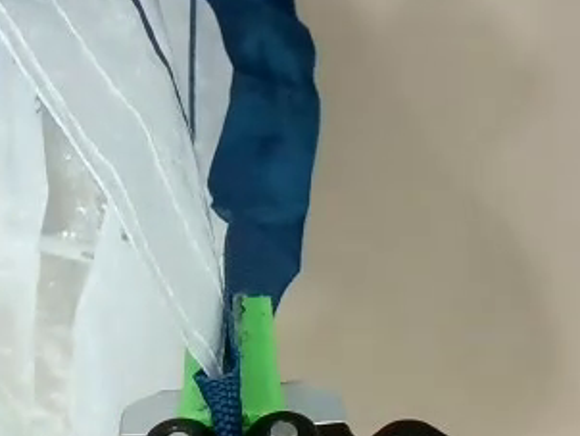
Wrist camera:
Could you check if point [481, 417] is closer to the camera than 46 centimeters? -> Yep
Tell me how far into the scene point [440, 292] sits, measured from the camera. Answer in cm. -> 34.9 centimeters
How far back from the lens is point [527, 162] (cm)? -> 32.7 centimeters
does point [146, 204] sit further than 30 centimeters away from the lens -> Nope
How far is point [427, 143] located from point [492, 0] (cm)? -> 7.6 centimeters
